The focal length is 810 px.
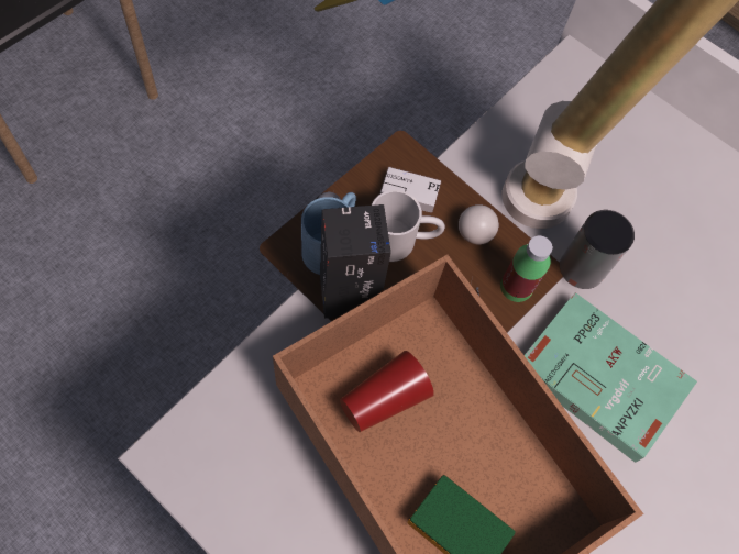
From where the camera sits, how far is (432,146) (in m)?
2.100

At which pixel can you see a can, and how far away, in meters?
(596, 248), 1.062 meters

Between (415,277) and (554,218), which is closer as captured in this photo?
(415,277)

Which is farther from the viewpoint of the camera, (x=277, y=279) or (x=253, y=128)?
(x=253, y=128)

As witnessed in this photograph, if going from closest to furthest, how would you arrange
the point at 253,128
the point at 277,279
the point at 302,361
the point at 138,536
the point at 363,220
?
the point at 363,220 → the point at 302,361 → the point at 138,536 → the point at 277,279 → the point at 253,128

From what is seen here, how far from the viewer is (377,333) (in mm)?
1117

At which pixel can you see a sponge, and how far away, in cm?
(459, 522), 98.7 cm

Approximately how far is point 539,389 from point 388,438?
8.15 inches

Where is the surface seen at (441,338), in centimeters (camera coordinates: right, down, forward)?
(9.9, 8.4, 112.0)

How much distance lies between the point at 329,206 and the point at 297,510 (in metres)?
0.403

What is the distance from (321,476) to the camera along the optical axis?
1036 millimetres

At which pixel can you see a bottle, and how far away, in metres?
[527, 269], 1.066 metres

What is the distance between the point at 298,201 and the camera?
2008 millimetres

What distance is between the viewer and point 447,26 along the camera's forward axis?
7.430 ft

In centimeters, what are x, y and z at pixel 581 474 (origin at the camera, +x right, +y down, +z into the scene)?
(25.9, 24.2, 100.7)

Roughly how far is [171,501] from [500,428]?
436 millimetres

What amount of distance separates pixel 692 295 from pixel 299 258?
0.563 m

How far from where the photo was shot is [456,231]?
1.193 m

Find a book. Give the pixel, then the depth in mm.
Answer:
(608, 377), 1085 mm

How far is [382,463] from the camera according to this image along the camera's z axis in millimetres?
1044

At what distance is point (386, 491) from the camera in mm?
1030
